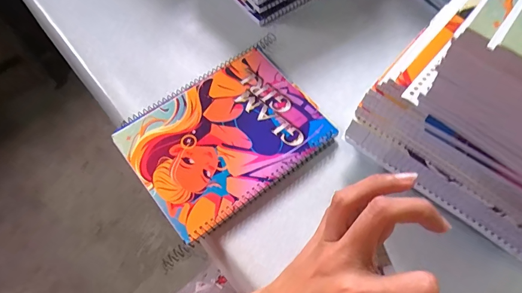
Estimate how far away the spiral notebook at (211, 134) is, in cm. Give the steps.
Edge pixels: (148, 191), (295, 85)
Real span ≈ 19.9 cm
Span in the image = sqrt((295 - 148)^2 + (191 - 85)^2) = 181 px
Focal length ≈ 370 px
Depth = focal length * real span / span in the image = 370 * 19.9 / 181 = 40.7 cm
